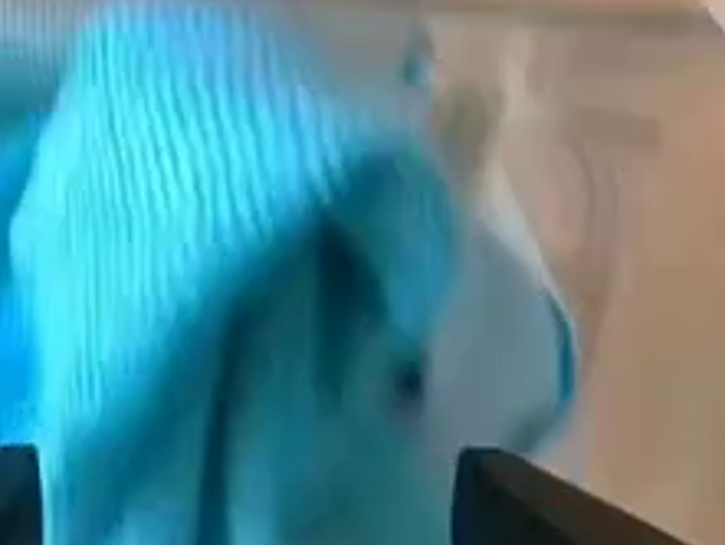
farther one between the spot at pixel (608, 517) and the spot at pixel (303, 352): The spot at pixel (303, 352).
the spot at pixel (359, 146)/the spot at pixel (585, 50) closer to camera: The spot at pixel (359, 146).
depth to the spot at pixel (529, 231): 230 millimeters.
depth reading for the spot at pixel (247, 398): 131 millimeters.
the spot at pixel (155, 116) distance from viewpoint: 119 millimeters.
distance between the spot at pixel (529, 231) and the spot at pixel (247, 398): 113 millimeters.
